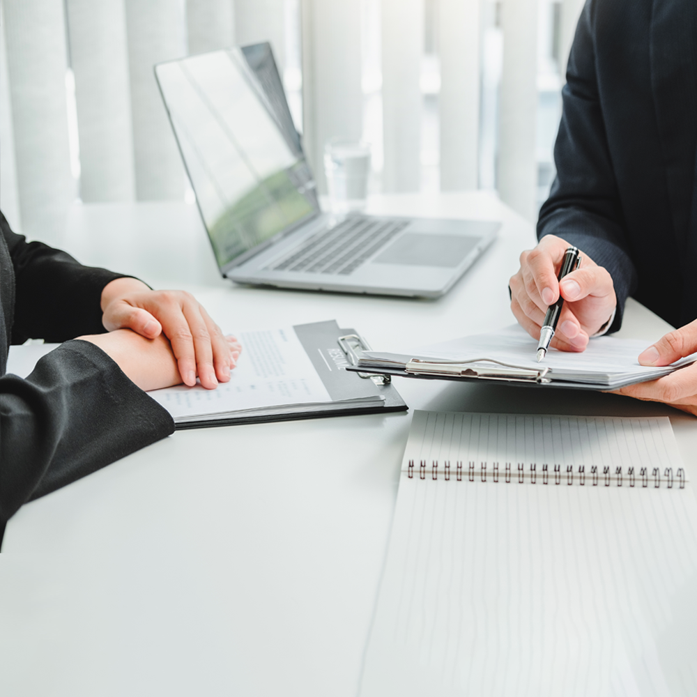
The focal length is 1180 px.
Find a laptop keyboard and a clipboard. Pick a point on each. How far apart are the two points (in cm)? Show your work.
Laptop keyboard: pixel (339, 247), depth ≈ 140.0 cm
Clipboard: pixel (334, 376), depth ≈ 98.9 cm
Offset in the image plane ≈ 14.4 cm
Depth offset = 140.0 - 98.9 = 41.1 cm
Straight-line distance = √(offset in the image plane² + depth offset²) = √(14.4² + 41.1²) = 43.5 cm
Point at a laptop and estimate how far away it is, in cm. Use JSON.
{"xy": [286, 193], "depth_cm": 148.6}
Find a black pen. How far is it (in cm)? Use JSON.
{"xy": [557, 307], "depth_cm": 99.3}
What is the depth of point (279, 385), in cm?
97.1
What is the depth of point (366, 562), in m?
0.768
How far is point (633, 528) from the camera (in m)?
0.783
